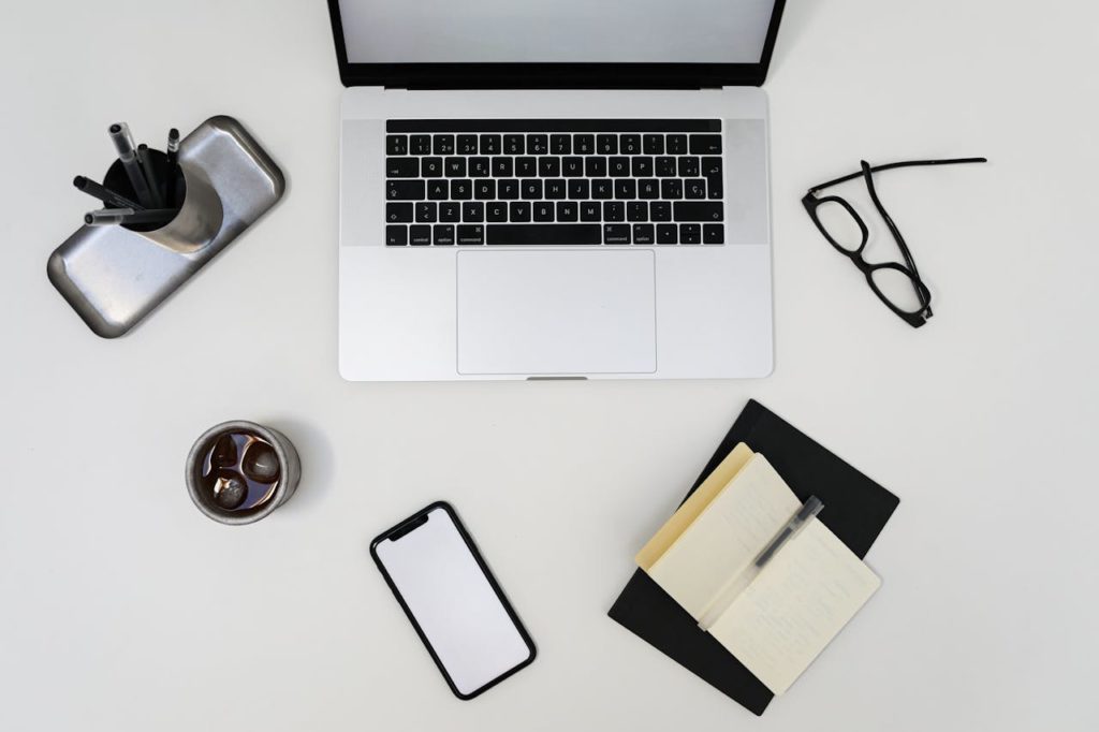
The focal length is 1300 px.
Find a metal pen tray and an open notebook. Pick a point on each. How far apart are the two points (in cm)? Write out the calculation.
Metal pen tray: pixel (176, 246), depth ≈ 102.9 cm
Open notebook: pixel (746, 590), depth ≈ 102.7 cm
Difference in the image plane ≈ 52.5 cm
Depth difference = 102.9 − 102.7 = 0.2 cm
Distance = √(difference in the image plane² + depth difference²) = √(52.5² + 0.2²) = 52.5 cm
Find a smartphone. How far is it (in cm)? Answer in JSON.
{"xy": [452, 600], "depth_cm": 104.1}
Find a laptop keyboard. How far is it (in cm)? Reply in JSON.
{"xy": [554, 181], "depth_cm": 104.7}
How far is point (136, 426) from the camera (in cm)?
104.9
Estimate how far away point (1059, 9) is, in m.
1.08
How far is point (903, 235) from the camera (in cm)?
107.3
